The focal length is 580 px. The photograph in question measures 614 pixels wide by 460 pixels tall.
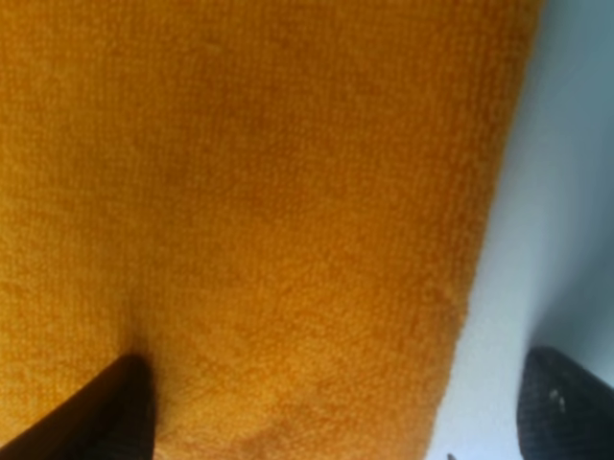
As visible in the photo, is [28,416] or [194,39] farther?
[28,416]

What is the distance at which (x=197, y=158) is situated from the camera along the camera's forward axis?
0.11m

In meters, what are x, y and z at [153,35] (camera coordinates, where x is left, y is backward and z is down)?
(0.026, -0.101, -0.033)

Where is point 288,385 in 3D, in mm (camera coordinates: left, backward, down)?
(4, -116, 31)

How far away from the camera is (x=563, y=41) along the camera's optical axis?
0.10 m

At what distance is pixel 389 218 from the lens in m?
0.10

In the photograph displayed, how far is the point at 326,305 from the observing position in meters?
0.11

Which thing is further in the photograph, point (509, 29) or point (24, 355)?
point (24, 355)

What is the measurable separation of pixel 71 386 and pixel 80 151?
0.05 meters

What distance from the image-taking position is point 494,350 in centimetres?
11.5

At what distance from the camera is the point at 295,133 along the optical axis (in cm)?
10.3

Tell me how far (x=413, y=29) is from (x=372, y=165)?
0.076 feet

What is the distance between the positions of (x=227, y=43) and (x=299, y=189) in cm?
2.8

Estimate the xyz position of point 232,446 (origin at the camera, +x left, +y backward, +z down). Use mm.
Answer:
(15, -120, 45)

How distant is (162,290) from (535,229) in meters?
0.07

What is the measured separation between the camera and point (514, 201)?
0.349 ft

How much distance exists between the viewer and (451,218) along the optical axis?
103mm

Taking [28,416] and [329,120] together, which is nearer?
[329,120]

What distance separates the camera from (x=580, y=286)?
4.31 inches

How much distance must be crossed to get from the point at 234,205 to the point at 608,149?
0.218 ft

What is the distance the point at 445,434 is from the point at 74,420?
74 millimetres
